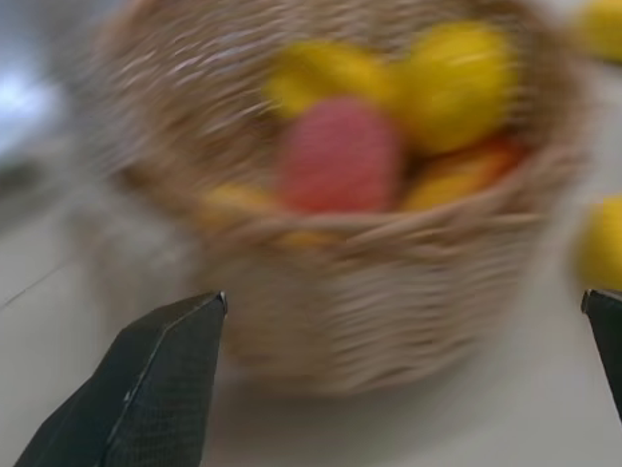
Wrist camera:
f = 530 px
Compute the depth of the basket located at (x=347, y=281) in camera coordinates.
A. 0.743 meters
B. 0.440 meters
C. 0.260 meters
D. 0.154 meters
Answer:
D
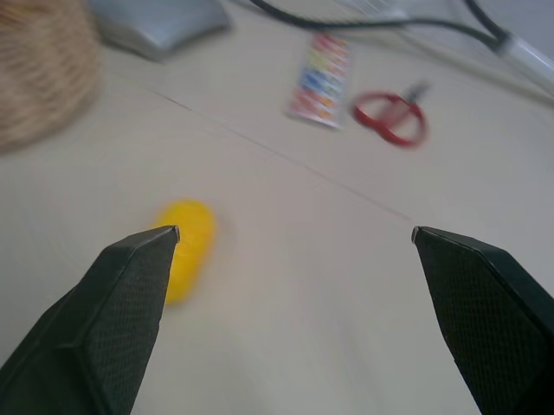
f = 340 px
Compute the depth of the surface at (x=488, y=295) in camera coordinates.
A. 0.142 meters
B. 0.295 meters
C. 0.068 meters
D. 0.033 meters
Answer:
C
